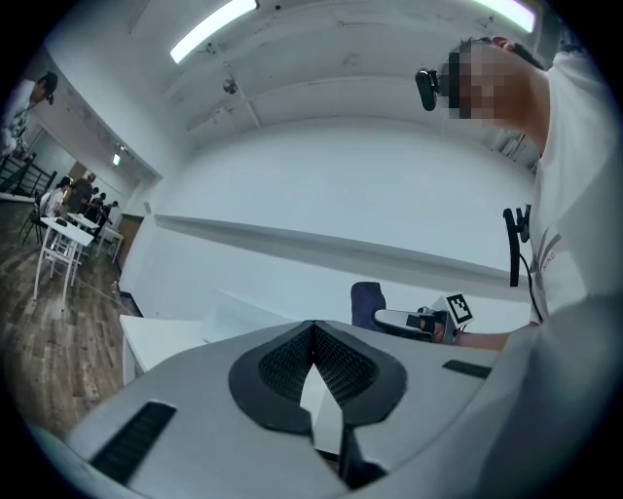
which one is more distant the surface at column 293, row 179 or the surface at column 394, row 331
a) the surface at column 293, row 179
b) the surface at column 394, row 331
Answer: a) the surface at column 293, row 179
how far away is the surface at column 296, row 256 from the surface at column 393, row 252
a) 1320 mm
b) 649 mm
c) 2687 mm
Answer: b) 649 mm
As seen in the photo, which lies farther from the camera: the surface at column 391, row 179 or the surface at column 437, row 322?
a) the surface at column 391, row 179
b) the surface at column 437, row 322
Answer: a) the surface at column 391, row 179
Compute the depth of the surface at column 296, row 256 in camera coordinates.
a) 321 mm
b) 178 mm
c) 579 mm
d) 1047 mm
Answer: d) 1047 mm
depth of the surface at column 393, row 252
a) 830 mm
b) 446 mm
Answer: a) 830 mm
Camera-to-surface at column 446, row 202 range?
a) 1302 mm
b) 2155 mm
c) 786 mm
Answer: c) 786 mm
